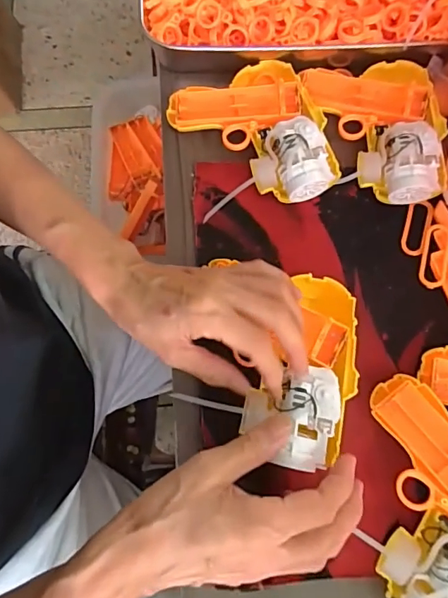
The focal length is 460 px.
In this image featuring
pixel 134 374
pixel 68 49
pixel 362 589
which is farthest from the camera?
pixel 68 49

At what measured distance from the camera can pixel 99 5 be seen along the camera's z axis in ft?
4.052

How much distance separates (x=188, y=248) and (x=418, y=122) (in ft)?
0.741

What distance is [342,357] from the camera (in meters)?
0.350

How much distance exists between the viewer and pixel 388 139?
1.290ft

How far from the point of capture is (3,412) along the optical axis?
293 mm

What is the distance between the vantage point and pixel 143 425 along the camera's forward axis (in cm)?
57.5

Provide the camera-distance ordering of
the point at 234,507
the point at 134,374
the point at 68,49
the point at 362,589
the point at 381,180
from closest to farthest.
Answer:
the point at 234,507, the point at 362,589, the point at 381,180, the point at 134,374, the point at 68,49

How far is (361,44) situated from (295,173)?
0.136m

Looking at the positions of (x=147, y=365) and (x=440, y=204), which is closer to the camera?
(x=440, y=204)

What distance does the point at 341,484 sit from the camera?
0.304 metres

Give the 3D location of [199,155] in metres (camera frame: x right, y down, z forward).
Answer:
(-0.023, -0.135, 0.410)

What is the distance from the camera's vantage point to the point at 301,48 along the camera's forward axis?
383 mm

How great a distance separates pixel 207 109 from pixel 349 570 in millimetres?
372

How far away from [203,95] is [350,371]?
0.874ft

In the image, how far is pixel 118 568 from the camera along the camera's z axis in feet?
0.900

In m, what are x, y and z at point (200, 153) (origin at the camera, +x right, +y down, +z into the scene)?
(-0.023, -0.137, 0.411)

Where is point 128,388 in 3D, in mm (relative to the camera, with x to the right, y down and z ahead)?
(-107, 92, 525)

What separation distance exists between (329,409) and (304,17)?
0.322 metres

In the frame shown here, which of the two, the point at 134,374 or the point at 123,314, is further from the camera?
the point at 134,374

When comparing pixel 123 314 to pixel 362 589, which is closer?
pixel 123 314

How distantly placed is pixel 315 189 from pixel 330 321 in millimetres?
111

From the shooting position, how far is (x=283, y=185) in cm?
38.1
